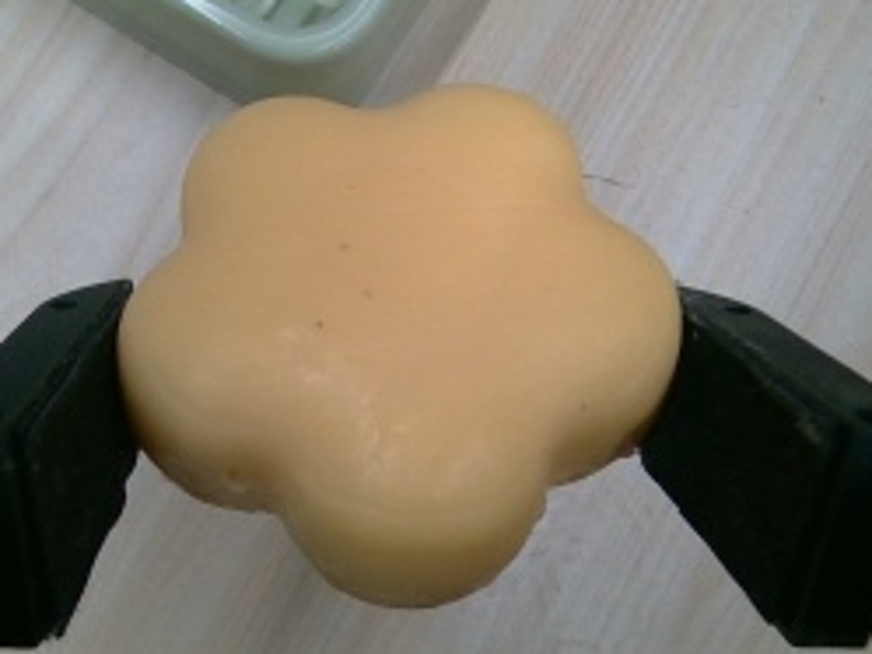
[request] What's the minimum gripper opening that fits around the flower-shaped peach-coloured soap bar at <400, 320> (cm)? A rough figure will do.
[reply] About 6 cm
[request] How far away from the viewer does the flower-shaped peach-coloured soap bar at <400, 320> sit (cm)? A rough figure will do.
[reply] About 8 cm
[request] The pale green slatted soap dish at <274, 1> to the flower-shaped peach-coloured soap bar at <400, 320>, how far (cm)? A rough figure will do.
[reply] About 12 cm
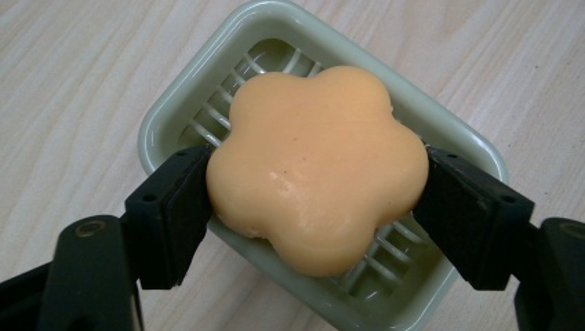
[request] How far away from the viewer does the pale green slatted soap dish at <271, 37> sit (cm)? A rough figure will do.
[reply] About 12 cm
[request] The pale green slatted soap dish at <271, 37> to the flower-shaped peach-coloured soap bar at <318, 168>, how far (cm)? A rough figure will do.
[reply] About 7 cm
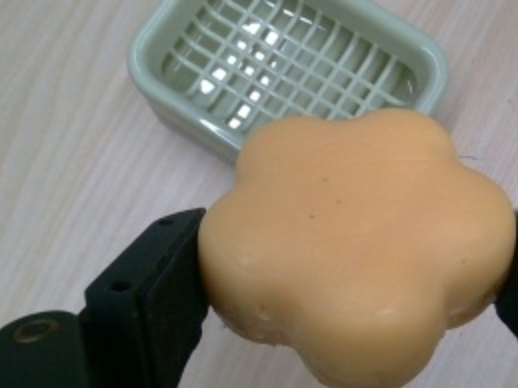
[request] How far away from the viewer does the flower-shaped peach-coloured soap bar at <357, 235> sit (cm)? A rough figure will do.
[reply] About 8 cm
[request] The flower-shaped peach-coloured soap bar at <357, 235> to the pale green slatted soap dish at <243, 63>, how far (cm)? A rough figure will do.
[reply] About 15 cm
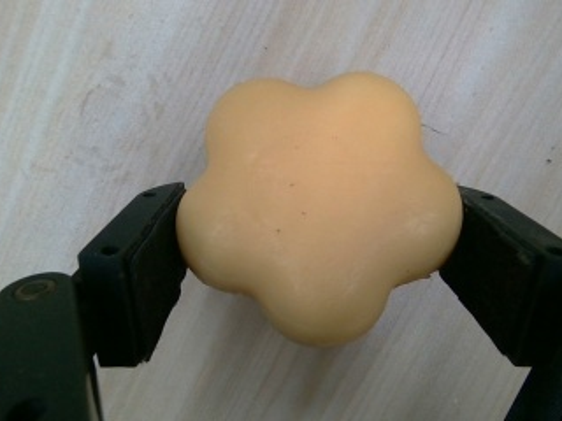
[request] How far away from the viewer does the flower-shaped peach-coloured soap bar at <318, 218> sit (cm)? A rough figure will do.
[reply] About 8 cm
